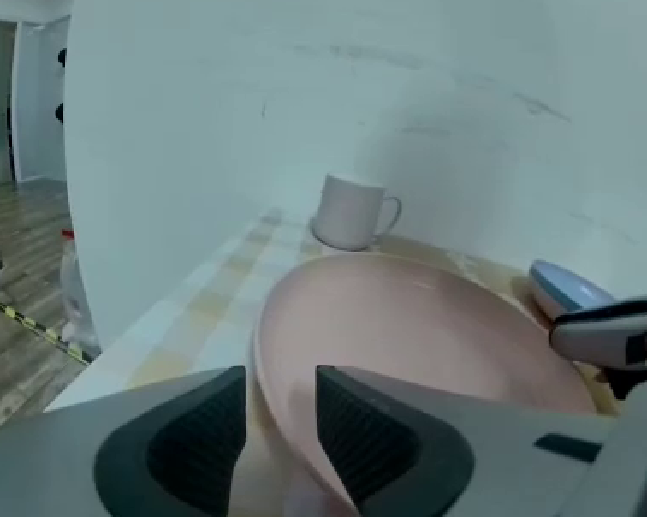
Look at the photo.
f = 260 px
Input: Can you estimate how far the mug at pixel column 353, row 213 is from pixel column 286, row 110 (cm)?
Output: 21.4
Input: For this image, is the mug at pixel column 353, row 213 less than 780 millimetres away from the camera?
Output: Yes
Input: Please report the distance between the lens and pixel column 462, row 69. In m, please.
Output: 0.337
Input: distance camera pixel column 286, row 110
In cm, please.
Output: 38.2
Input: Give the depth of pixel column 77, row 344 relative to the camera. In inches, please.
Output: 32.4
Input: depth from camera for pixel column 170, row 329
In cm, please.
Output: 15.8
